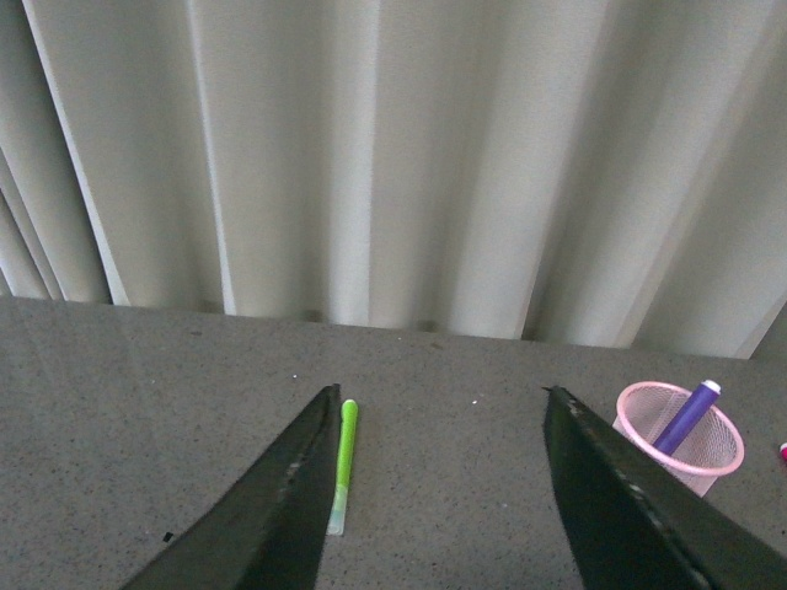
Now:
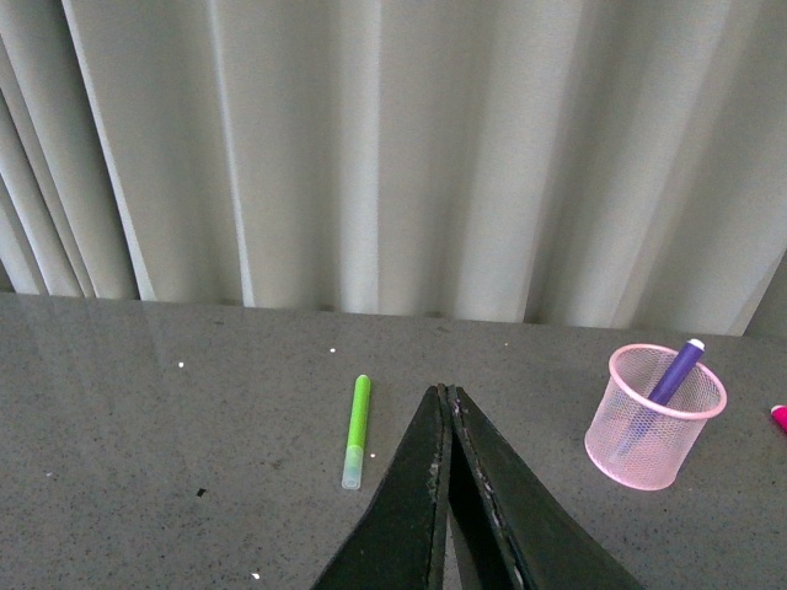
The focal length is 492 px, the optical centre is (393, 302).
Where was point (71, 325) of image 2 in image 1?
[36, 332]
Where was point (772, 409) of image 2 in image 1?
[782, 447]
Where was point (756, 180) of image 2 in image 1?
[778, 199]
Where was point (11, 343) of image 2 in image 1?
out of view
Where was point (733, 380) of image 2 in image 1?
[740, 410]
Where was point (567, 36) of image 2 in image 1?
[586, 38]
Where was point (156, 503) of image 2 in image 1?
[117, 550]
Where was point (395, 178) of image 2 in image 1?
[390, 186]
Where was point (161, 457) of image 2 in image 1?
[126, 494]
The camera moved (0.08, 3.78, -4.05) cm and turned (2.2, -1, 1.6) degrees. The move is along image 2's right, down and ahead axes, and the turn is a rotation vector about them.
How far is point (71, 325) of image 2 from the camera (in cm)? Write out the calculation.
In image 1: (36, 332)
Lens distortion: small
Corrected for the turn = (36, 332) rotated by (-2.2, 1, -1.6) degrees = (49, 360)
Parallax in y = 360 − 325 = 35 px
Pixels from centre = 360 − 302 = 58 px
Depth = (focal length × move down − pixels from centre × move ahead) / parallax = (492 × 3.78 − 58 × (-4.05)) / 35 = (1859.76 − (-234.9)) / 35 = 2094.66 / 35 = 59.8 cm
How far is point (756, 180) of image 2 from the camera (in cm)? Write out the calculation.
In image 1: (778, 199)
Lens distortion: small
Corrected for the turn = (778, 199) rotated by (-2.2, 1, -1.6) degrees = (786, 206)
Parallax in x = 786 − 756 = 30 px
Pixels from centre = 786 − 393 = 393 px
Depth = (focal length × move right − pixels from centre × move ahead) / parallax = (492 × 0.08 − 393 × (-4.05)) / 30 = (39.36 − (-1591.65)) / 30 = 1631.01 / 30 = 54.4 cm
